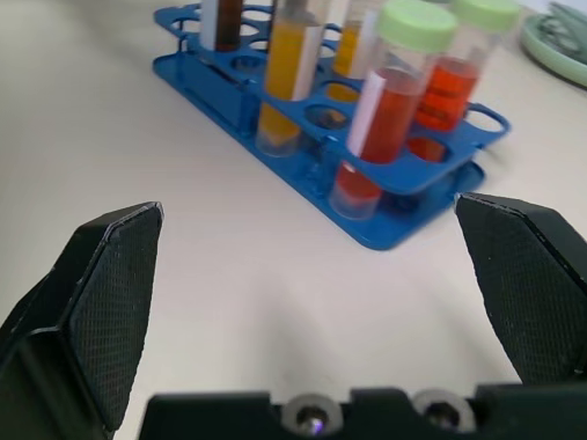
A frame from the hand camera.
Give me the direct distance from the blue rack at (417, 215) to the spot at pixel (343, 246). Report lengths in cm.
About 5.3cm, straight-line.
Give me the direct distance from the spot at pixel (250, 111) to the spot at pixel (249, 137). Report lengths in cm.
About 1.8cm, straight-line.
Give me the direct distance from the spot at pixel (513, 332) to the spot at pixel (354, 339). Report lengths in cm.
About 13.3cm, straight-line.
